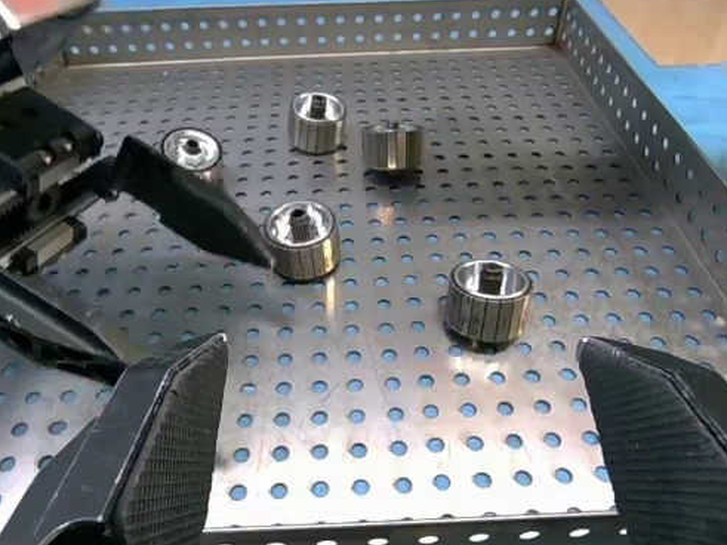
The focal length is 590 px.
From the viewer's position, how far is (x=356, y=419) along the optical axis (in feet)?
0.748

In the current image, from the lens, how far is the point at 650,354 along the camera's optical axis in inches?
3.53

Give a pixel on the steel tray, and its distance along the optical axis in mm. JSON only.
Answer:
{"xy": [638, 136], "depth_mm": 358}

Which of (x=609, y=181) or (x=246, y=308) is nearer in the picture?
(x=246, y=308)

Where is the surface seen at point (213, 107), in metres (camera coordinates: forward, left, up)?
(0.414, 0.107, 0.117)

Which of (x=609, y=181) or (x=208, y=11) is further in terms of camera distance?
(x=208, y=11)

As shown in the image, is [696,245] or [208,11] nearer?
[696,245]

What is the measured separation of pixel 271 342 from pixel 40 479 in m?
0.193

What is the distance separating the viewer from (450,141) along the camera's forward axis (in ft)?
1.242

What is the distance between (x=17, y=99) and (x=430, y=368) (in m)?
0.183

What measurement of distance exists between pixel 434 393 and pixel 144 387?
17.5 cm

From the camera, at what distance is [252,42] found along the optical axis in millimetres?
459

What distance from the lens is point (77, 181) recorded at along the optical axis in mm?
215

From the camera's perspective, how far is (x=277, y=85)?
438 millimetres

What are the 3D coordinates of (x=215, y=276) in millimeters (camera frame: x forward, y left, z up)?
(285, 74, -2)

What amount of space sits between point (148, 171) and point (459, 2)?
325 mm

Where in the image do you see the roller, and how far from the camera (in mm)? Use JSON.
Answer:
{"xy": [301, 239], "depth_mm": 288}

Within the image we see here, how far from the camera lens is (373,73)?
45.0cm

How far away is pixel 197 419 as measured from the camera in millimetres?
84
